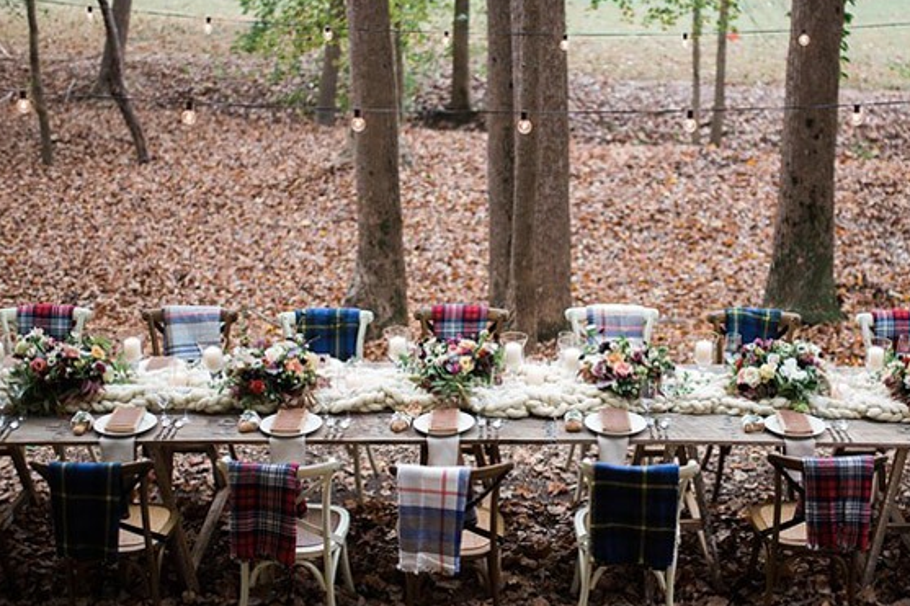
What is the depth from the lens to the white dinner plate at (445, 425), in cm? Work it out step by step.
Edges: (412, 424), (476, 422)
True size across the line of sight: about 33.0 cm
Apparent size = sqrt((476 - 412)^2 + (424 - 422)^2) = 64 px
Focal length: about 1150 px
Distance from the camera = focal length * true size / apparent size = 1150 * 33.0 / 64 = 593.0 cm
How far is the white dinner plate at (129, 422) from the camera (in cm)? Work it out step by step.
Edges: (92, 425), (157, 419)
True size across the line of sight: about 33.4 cm
Apparent size = sqrt((157 - 92)^2 + (425 - 419)^2) = 65 px
Distance from the camera = focal length * true size / apparent size = 1150 * 33.4 / 65 = 590.9 cm
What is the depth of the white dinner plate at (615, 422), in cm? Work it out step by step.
Edges: (583, 420), (648, 425)
True size across the line of sight: about 33.5 cm
Apparent size = sqrt((648 - 583)^2 + (425 - 420)^2) = 65 px
Distance from the camera = focal length * true size / apparent size = 1150 * 33.5 / 65 = 592.7 cm
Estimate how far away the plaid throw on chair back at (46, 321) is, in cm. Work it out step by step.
Edges: (15, 318), (76, 323)
True size across the line of sight: about 38.9 cm
Apparent size = sqrt((76 - 15)^2 + (323 - 318)^2) = 61 px
Distance from the camera = focal length * true size / apparent size = 1150 * 38.9 / 61 = 733.4 cm
